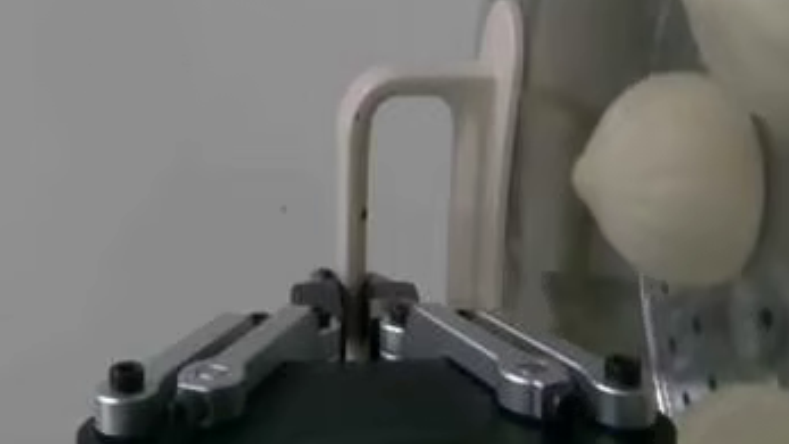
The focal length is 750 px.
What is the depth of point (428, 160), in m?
0.532
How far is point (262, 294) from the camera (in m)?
0.549
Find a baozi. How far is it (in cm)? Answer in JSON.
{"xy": [671, 162], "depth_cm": 25.3}
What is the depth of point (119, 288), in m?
0.546
